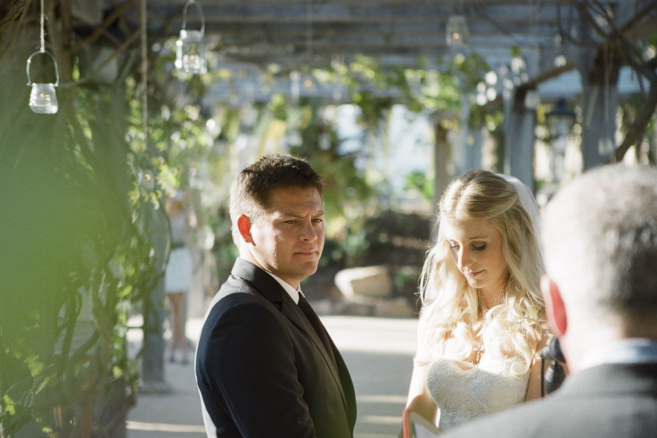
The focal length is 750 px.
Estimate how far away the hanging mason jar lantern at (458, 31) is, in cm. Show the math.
Edges: (456, 14), (456, 48)
Real size ≈ 23.6 cm
Apparent size = 48 - 14 = 34 px
Distance = focal length × real size / apparent size = 750 × 23.6 / 34 = 520.6 cm
